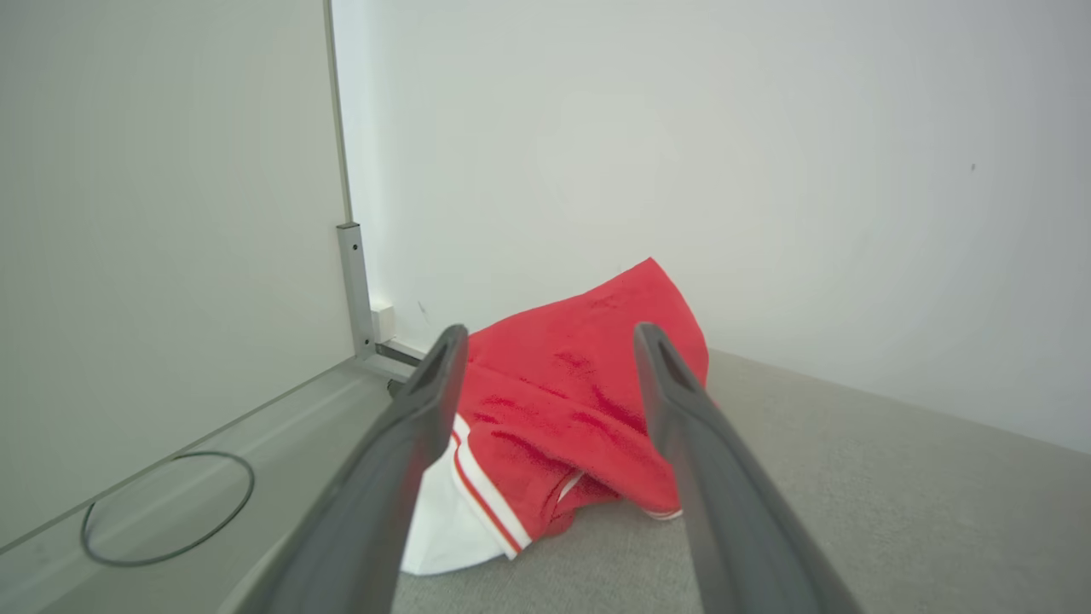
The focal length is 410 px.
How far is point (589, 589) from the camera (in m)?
0.224
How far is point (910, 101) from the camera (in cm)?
47.5
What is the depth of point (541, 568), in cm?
23.5
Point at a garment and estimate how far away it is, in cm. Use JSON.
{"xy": [551, 453], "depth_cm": 24.7}
